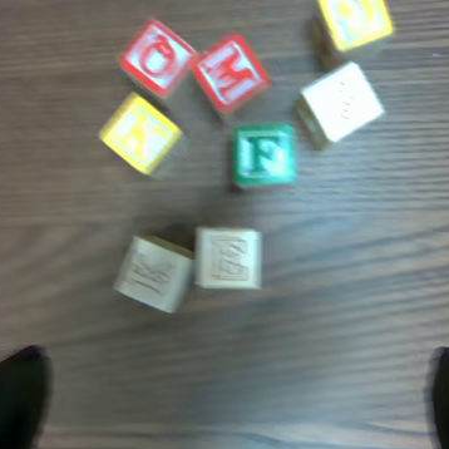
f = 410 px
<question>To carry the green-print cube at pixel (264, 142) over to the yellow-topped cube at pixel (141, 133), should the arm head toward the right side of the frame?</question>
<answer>no</answer>
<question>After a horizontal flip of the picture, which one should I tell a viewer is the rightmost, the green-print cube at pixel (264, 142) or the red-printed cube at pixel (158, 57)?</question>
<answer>the red-printed cube</answer>
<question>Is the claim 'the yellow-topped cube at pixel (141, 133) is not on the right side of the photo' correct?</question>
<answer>yes</answer>
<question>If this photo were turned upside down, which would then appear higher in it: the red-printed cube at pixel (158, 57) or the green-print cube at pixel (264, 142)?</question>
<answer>the green-print cube</answer>
